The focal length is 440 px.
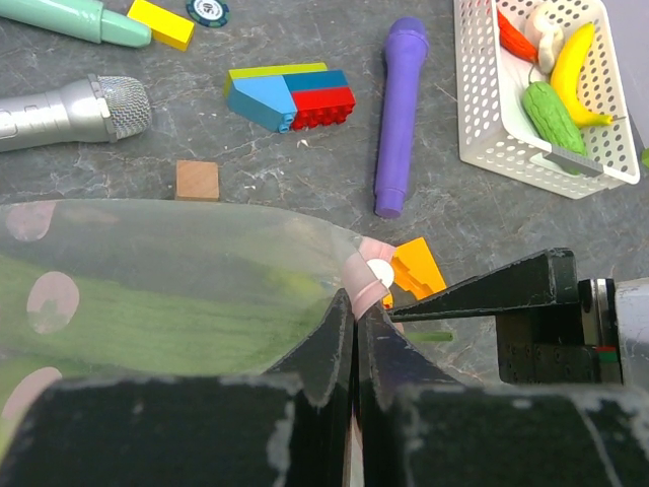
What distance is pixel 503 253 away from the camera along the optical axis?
1.554 ft

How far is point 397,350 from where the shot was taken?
0.092 meters

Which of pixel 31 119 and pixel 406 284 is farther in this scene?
pixel 406 284

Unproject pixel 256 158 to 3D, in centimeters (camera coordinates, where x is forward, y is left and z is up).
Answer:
(40.1, 6.0, 7.6)

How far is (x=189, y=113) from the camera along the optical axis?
39.2 cm

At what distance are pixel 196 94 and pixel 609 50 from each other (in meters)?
0.526

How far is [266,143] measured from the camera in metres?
0.410

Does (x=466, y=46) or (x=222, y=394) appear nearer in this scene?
(x=222, y=394)

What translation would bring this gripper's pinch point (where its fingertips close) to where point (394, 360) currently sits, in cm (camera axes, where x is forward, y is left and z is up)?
(-6.2, -0.3, -0.4)

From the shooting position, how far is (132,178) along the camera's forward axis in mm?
357

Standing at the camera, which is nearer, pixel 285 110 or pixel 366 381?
pixel 366 381

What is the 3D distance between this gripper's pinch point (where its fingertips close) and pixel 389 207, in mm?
272

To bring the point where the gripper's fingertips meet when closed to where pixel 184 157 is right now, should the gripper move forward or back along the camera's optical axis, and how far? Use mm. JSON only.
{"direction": "forward", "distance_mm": 228}

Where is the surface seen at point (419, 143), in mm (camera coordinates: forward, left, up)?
(478, -106, 111)

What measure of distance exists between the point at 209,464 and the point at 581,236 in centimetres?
60.4

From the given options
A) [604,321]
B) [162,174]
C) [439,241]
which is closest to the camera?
[604,321]

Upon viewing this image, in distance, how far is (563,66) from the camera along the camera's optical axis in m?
0.571

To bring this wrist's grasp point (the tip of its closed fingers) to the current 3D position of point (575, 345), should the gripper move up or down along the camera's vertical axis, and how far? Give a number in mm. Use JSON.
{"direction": "down", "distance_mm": 21}

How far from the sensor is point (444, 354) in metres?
0.408

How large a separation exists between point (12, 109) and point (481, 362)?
0.429 m

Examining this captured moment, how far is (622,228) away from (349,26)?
45.1 cm

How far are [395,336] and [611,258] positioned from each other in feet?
1.871

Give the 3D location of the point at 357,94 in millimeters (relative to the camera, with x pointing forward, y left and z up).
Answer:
(468, -36, 159)

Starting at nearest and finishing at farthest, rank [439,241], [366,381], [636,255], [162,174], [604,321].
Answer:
[366,381]
[604,321]
[162,174]
[439,241]
[636,255]

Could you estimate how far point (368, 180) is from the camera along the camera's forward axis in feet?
1.438

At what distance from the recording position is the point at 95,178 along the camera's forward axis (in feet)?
1.140

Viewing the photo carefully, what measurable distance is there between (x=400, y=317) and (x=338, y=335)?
0.127 m
